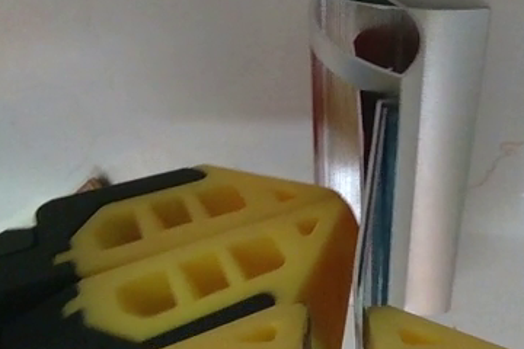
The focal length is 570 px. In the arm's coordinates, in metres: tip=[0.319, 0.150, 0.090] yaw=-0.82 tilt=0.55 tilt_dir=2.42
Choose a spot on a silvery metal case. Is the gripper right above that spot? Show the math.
Silvery metal case: pixel (438, 140)
Going straight down, the gripper lands at: (492, 130)
Gap right in the image ≈ -0.011 m
Gap up in the image ≈ -0.001 m
Image right, in the arm's axes = (cos(yaw), sin(yaw)) = (cos(-0.82), sin(-0.82)) = (0.682, -0.731)
Image up, in the arm's axes = (-sin(yaw), cos(yaw)) = (0.731, 0.682)
Move = gap right · image right + gap up · image up = -0.011 · (0.682, -0.731) + (-0.001) · (0.731, 0.682) = (-0.008, 0.007) m
Target = tip + move = (0.319, 0.150) + (-0.008, 0.007) = (0.311, 0.157) m
Distance to move = √((-0.008)² + 0.007²) = 0.011 m
Lined up (within 0.02 m)? 0.011 < 0.02, so yes
